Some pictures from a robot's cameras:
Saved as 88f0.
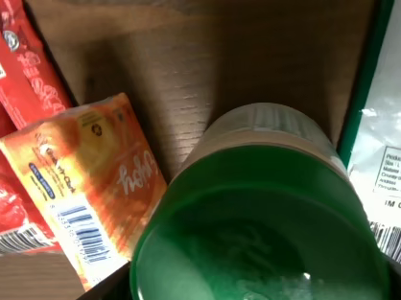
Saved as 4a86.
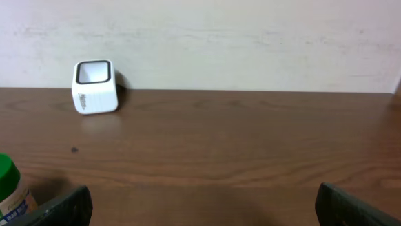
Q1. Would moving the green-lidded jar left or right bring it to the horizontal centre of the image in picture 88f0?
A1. left

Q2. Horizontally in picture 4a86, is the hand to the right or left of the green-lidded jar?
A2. right

